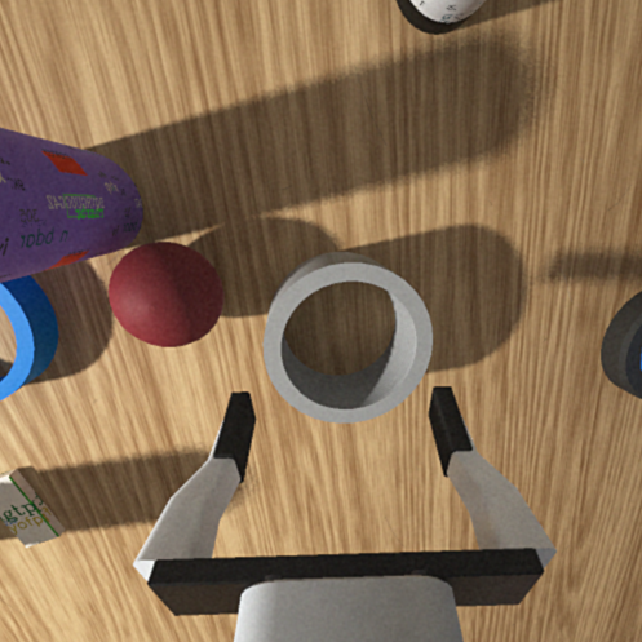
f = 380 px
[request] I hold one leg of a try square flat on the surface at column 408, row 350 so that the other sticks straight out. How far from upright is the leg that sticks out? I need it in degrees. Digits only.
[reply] 89
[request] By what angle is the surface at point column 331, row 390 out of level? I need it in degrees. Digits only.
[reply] 90
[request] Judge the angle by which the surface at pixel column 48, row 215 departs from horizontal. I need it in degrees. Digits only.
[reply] 90
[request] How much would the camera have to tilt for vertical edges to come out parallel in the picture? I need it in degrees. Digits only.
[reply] 73
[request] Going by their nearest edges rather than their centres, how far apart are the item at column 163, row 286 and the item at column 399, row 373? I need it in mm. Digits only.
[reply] 25
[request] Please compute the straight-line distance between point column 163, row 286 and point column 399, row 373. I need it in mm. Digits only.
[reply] 137
